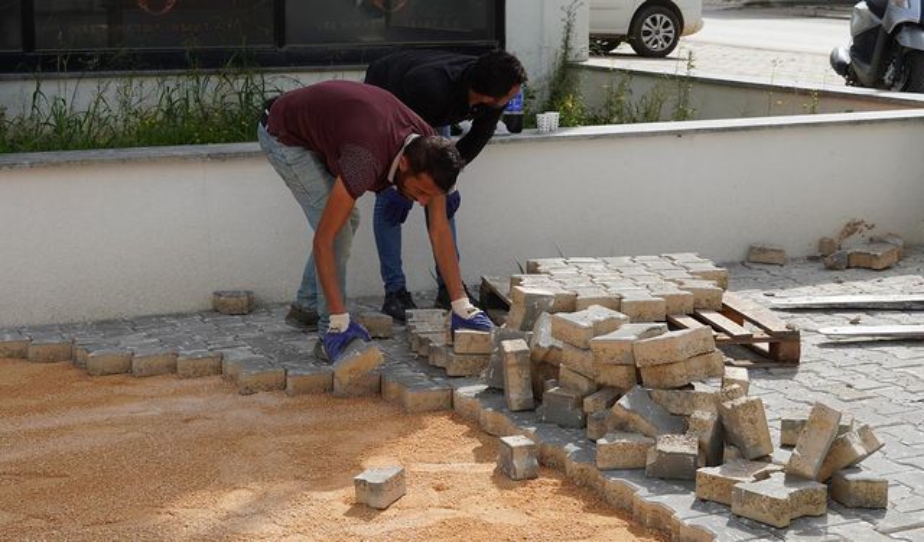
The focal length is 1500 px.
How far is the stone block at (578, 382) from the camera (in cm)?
652.0
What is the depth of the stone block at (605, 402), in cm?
638.7
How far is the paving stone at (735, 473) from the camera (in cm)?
562.1
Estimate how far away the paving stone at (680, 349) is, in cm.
628.9
